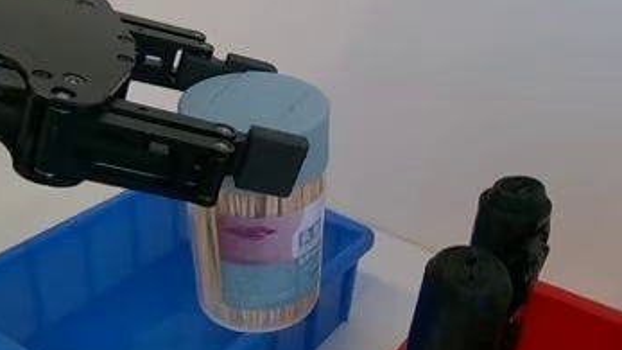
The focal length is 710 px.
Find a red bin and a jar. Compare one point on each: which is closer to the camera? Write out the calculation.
Red bin: pixel (576, 340), depth ~ 45.2 cm
Jar: pixel (257, 245), depth ~ 23.2 cm
Comparison: 23.2 < 45.2
Closer to the camera: jar
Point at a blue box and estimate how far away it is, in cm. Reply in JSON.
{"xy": [81, 322], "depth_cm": 49.9}
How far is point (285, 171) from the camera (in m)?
0.210
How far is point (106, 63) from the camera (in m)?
0.199
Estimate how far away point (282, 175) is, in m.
0.210
